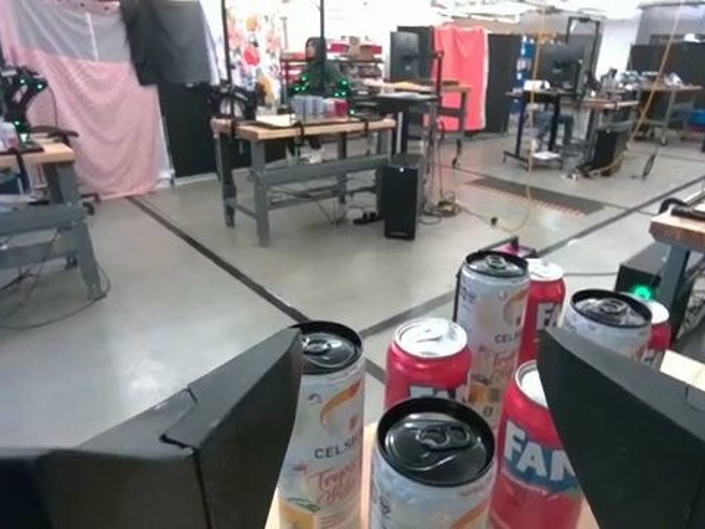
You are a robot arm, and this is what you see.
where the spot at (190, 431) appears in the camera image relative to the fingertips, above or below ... below
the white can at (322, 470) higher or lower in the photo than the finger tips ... lower
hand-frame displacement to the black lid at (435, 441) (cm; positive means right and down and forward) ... (+1.4, +9.0, +7.7)
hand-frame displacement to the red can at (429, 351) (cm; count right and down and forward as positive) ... (+2.3, +11.5, +20.0)
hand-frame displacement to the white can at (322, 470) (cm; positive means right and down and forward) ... (-4.6, +15.3, +12.7)
